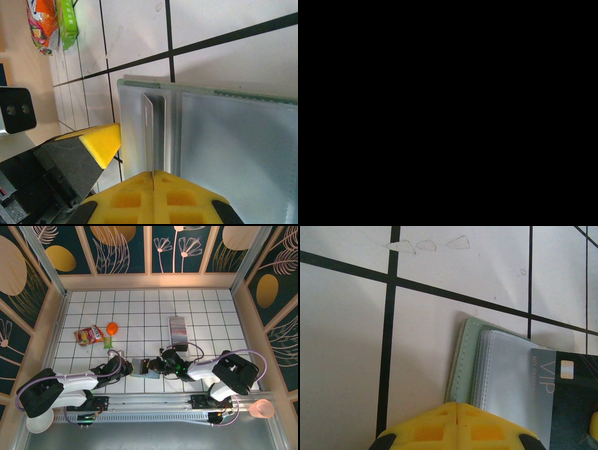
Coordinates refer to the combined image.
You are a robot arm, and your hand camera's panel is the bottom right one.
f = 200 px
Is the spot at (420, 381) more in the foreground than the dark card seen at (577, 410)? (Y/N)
Y.
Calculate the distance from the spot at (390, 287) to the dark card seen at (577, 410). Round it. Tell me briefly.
Around 13cm, point to point.
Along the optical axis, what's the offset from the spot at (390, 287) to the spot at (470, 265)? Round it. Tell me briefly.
The gap is 3cm.
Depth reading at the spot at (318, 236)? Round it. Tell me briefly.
The camera is 7cm from the spot at (318, 236).
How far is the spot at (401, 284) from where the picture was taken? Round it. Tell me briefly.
That's 9cm.
